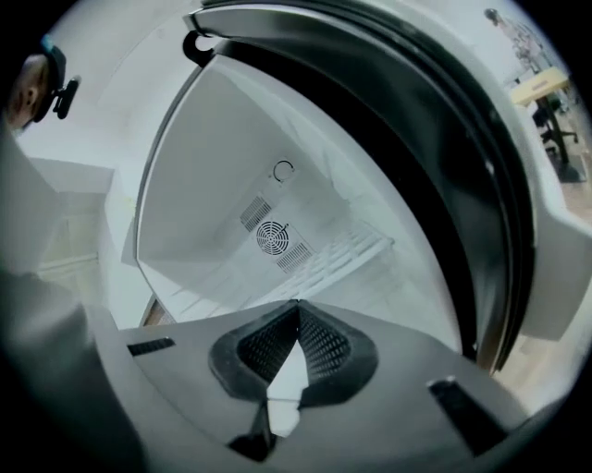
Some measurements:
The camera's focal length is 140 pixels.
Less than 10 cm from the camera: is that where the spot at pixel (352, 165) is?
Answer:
yes
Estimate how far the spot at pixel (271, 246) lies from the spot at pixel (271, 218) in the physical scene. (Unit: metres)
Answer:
roughly 0.064 m
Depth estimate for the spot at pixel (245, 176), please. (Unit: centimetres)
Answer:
The depth is 25.5 cm.
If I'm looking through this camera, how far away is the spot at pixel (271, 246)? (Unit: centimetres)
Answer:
Around 31.5 cm.
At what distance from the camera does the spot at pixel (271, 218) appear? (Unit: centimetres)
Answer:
29.9 cm or so.
